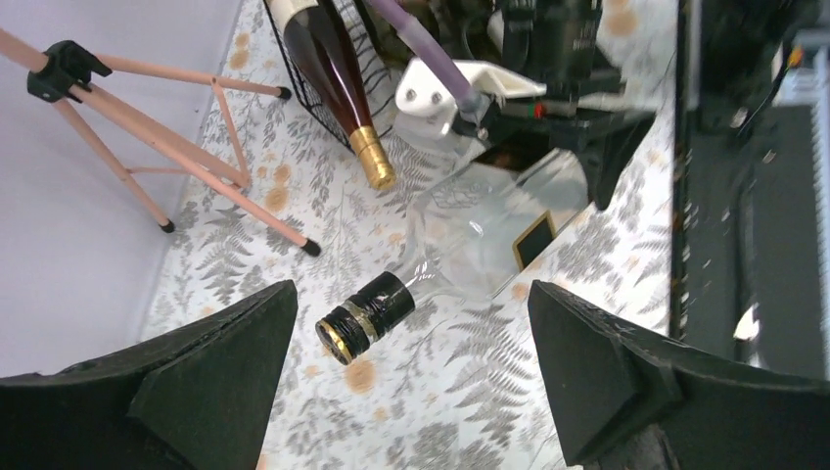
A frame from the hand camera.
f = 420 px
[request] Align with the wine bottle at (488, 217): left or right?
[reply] right
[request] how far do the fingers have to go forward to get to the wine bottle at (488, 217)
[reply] 9.1 cm
